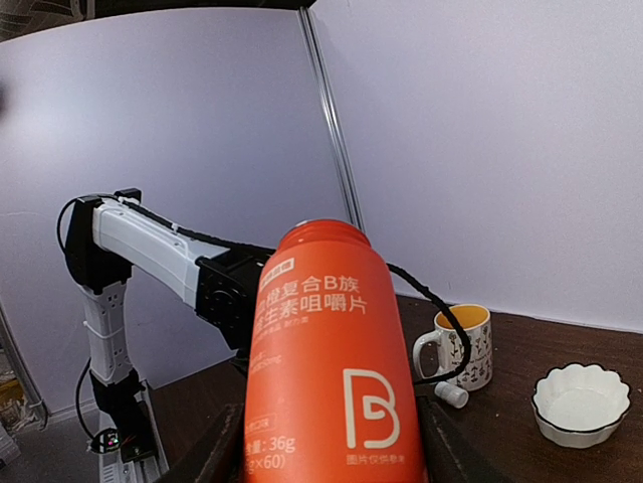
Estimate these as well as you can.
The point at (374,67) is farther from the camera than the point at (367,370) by 73.8 cm.
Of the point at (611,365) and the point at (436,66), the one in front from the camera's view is the point at (611,365).
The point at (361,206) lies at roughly 104.2 cm from the camera.
